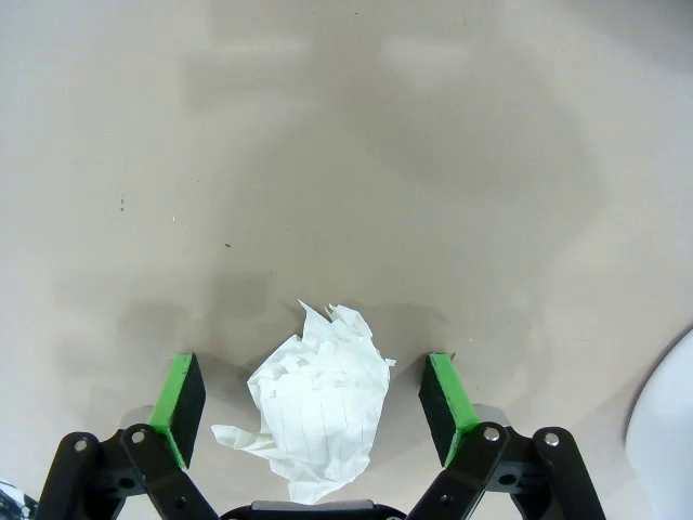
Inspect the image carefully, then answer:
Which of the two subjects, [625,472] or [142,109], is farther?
[625,472]

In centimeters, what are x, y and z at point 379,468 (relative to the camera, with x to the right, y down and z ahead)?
(1.6, 9.7, 17.7)

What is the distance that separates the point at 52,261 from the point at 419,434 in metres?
0.167

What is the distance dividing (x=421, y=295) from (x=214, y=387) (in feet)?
0.291

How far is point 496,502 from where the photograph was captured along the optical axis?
203 millimetres

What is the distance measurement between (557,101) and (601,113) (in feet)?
0.055

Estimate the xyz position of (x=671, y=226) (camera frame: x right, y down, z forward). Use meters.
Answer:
(0.124, -0.016, 0.112)

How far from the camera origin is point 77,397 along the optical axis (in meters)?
0.156

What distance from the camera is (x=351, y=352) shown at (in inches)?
5.11

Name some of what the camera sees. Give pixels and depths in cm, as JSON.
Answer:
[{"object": "paper", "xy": [319, 418], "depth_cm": 12.5}]

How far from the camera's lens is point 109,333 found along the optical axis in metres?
0.134

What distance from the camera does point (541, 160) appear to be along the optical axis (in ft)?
0.336

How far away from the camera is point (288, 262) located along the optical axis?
0.119 m

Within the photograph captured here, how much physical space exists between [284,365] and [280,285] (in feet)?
0.089

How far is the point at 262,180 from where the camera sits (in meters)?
0.106

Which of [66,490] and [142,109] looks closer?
[66,490]

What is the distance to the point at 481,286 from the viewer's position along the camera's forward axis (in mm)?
124

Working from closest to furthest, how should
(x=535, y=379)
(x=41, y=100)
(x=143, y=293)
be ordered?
(x=41, y=100), (x=143, y=293), (x=535, y=379)
